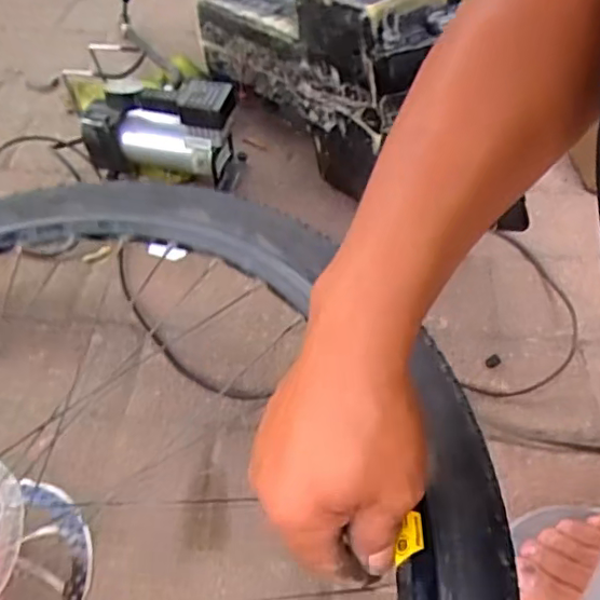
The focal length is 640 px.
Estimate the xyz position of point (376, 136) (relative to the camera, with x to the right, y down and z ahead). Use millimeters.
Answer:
(69, -149, 579)

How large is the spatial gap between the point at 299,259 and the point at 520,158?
0.675 ft

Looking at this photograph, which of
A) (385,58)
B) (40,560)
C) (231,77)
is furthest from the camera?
(231,77)

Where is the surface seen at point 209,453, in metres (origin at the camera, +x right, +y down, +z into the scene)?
(-0.074, 0.126, 0.521)

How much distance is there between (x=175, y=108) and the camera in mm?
627

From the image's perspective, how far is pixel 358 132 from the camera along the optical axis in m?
0.600

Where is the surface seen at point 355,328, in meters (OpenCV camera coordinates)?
(0.024, 0.012, 0.273)

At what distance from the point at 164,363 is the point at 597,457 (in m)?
0.370

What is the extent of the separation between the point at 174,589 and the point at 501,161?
36.7cm

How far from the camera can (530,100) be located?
28.4cm

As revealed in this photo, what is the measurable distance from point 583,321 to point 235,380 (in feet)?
1.064

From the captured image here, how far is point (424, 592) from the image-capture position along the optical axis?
31.1 centimetres

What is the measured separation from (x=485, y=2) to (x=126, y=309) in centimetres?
43.0

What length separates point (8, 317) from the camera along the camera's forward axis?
596mm

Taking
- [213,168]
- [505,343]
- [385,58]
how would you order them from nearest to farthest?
[385,58] → [505,343] → [213,168]

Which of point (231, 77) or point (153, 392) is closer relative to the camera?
point (153, 392)

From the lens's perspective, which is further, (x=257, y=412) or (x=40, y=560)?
(x=257, y=412)

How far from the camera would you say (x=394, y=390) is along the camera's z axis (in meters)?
0.278

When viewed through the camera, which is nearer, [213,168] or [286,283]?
[286,283]

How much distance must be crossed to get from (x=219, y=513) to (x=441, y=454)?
0.218m

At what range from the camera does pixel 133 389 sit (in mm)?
554

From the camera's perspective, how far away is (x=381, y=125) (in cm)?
57.3

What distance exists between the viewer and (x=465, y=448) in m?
0.349
